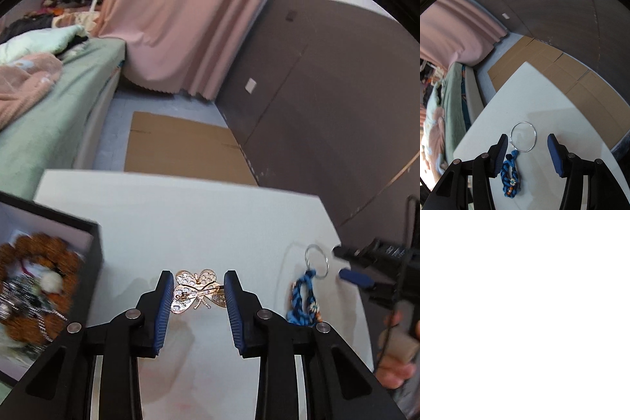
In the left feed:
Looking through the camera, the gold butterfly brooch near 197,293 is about 0.12 meters away.
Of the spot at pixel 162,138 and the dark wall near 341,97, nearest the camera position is the dark wall near 341,97.
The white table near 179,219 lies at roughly 0.20 meters from the camera.
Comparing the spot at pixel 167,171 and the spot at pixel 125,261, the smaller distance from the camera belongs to the spot at pixel 125,261.
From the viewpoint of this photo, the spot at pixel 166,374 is 0.11 meters away.
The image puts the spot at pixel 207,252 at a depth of 0.19 meters.
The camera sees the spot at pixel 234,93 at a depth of 1.28 meters.
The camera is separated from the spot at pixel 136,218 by 0.18 meters.
